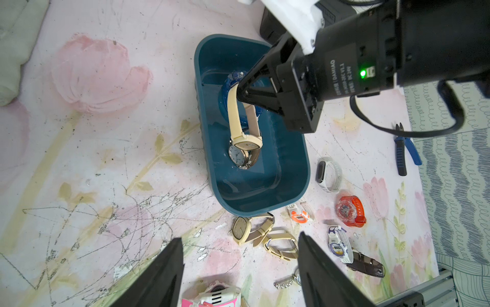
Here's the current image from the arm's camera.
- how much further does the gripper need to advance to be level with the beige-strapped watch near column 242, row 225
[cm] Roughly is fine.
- 12 centimeters
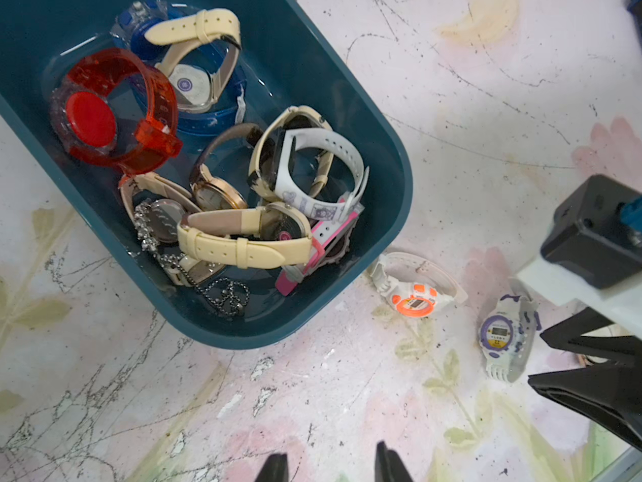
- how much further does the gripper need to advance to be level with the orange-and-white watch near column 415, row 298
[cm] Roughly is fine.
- 14 centimeters
